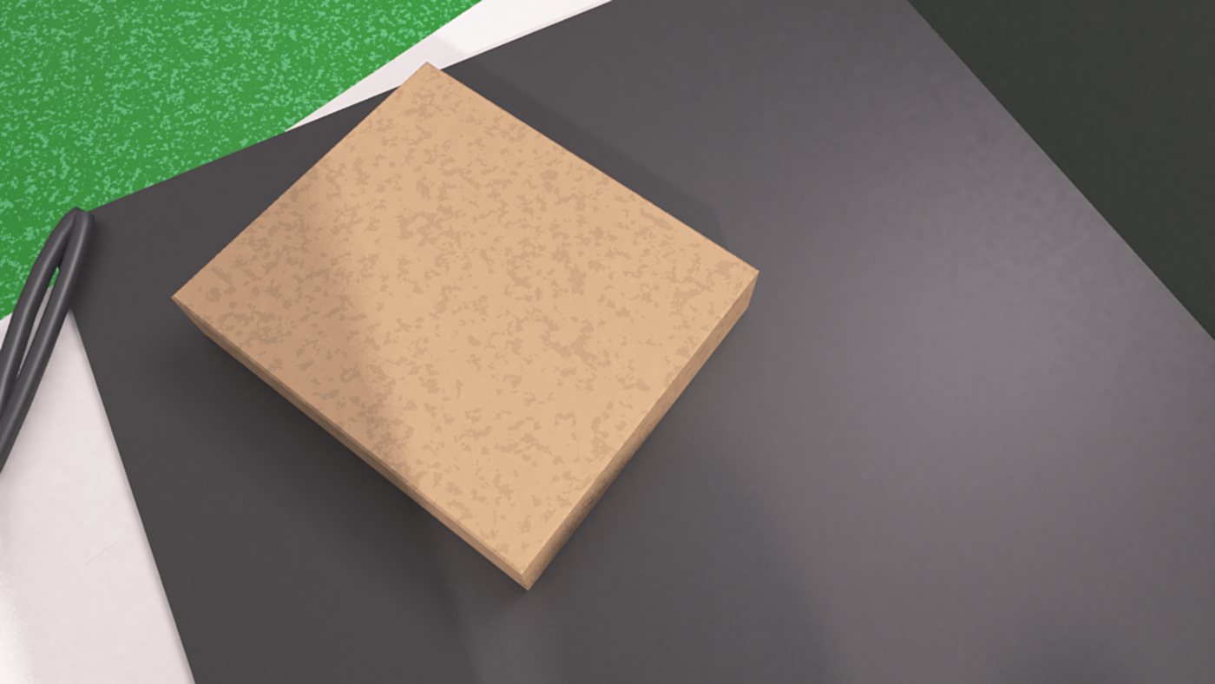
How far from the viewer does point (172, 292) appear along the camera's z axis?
11.80 inches

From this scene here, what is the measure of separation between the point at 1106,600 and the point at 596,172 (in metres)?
0.197

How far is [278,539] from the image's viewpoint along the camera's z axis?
26.6 centimetres

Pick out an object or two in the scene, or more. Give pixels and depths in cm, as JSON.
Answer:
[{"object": "box", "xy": [473, 314], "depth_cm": 26.8}]

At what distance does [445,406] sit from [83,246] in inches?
5.71

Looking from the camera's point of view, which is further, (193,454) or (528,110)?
(528,110)

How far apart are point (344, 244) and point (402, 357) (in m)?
0.043

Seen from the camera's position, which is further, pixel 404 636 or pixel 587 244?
pixel 587 244

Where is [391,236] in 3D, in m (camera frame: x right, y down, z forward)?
(-0.066, -0.032, 0.279)

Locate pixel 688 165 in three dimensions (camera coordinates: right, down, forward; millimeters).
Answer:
(29, -63, 322)

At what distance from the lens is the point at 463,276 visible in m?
0.273

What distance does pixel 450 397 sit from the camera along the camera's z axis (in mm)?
257

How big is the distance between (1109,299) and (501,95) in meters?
0.222

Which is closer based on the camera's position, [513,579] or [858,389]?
[513,579]

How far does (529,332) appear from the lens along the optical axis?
0.266 meters

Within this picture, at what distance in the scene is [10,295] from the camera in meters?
1.055

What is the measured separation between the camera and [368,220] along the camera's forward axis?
0.282 metres

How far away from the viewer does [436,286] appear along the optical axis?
0.272m
